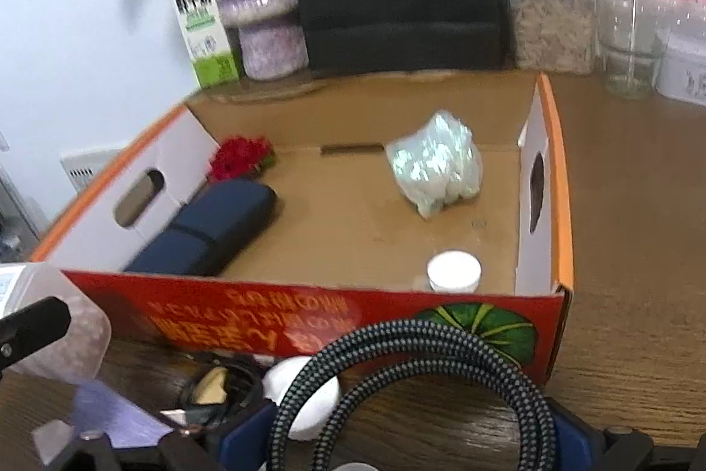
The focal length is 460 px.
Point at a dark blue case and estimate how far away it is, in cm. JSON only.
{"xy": [210, 232], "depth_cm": 29.1}
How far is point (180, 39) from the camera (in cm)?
68.2
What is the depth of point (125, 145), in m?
0.93
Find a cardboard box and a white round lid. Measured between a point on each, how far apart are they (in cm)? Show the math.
Cardboard box: pixel (259, 312), depth ~ 20.6 cm
White round lid: pixel (453, 272), depth ~ 26.3 cm
Difference in the image plane ~ 9.8 cm
Depth difference = 26.3 - 20.6 = 5.7 cm
Straight-line distance = sqrt(difference in the image plane**2 + depth difference**2) = sqrt(9.8**2 + 5.7**2) = 11.3 cm
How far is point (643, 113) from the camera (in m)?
0.40
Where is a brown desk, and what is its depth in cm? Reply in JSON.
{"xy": [681, 296], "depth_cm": 24.3}
